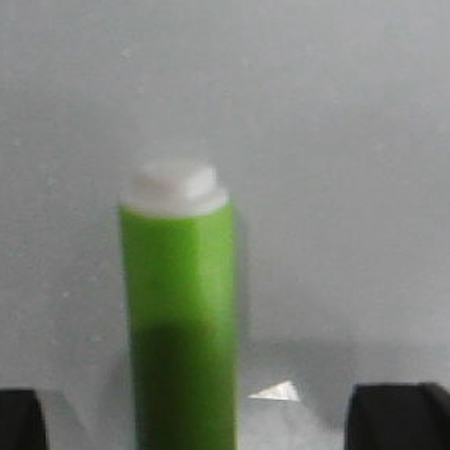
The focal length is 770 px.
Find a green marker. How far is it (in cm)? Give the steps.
Position in the image: (177, 217)
Edges: (135, 398), (234, 396)
Span in the image = √((234 − 135)² + (398 − 396)²) = 99 px
True span ≈ 1.4 cm
Distance from the camera = focal length × true span / span in the image = 770 × 1.4 / 99 = 10.9 cm
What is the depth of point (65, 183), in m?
0.112
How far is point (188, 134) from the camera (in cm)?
11.1
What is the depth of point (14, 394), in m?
0.106
